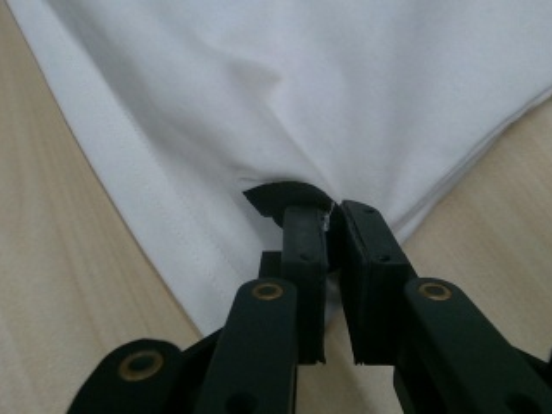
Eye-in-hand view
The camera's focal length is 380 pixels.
Seen from the camera, pixel <549, 149> lies at a depth of 130 mm.
Between pixel <549, 149> and the cloth at pixel <316, 95>, the distance is 87 mm.
Pixel <444, 56> appears at a camera distance of 121 mm.
The depth of the cloth at pixel <316, 95> is 120 mm.
In the real scene, pixel <444, 56> and pixel <180, 111> are separated by 87 mm, point to point.
